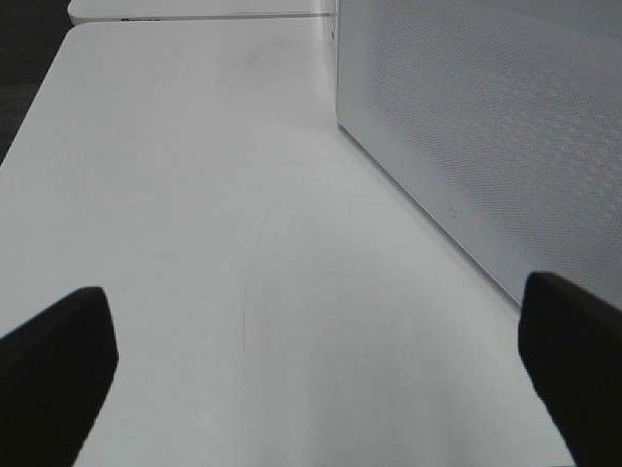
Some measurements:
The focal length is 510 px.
what is distance of the surface at (272, 96) to the camera Answer: 21.8 in
From the camera's point of view, which is nearer: the surface at (552, 321) or the surface at (231, 10)? Answer: the surface at (552, 321)
I need to know which of the surface at (399, 332) and the surface at (212, 107) is farther from the camera. Answer: the surface at (212, 107)
distance from camera to the surface at (191, 173)? Answer: 19.0 in
Tell me how far into the scene the surface at (47, 125) sits, measured from the camera. Answer: 21.1 in
